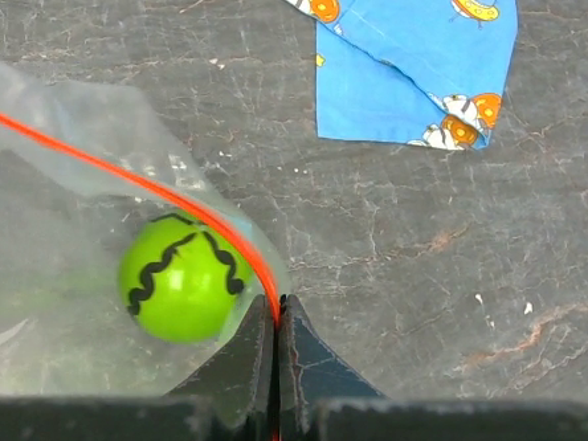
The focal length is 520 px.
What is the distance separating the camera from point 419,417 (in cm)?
3.3

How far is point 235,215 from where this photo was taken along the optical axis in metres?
0.393

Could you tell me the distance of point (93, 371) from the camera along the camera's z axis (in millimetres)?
346

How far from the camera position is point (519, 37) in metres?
0.503

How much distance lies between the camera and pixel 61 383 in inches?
13.35

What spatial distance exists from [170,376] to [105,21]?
0.276 metres

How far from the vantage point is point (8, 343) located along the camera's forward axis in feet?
1.105

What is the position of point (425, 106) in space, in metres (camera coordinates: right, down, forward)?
(0.114, -0.098, 0.453)

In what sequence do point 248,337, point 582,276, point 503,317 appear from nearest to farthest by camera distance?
1. point 248,337
2. point 503,317
3. point 582,276

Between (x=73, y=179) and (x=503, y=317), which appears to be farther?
(x=503, y=317)

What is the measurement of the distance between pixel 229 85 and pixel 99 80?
0.326ft

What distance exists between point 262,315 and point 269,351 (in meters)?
0.022

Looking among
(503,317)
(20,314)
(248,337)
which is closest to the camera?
(248,337)

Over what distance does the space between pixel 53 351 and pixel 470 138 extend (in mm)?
375

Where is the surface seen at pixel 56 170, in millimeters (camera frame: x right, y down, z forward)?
(-172, -36, 370)

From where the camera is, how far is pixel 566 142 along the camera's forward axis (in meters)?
0.488

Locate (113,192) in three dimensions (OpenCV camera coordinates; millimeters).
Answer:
(-132, -20, 376)

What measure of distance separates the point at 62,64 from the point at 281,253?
0.218 m

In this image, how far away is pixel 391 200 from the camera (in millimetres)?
430

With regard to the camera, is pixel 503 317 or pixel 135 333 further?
pixel 503 317

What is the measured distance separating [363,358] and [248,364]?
1.040 ft

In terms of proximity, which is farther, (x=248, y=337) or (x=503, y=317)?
(x=503, y=317)

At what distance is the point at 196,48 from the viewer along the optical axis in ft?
1.374
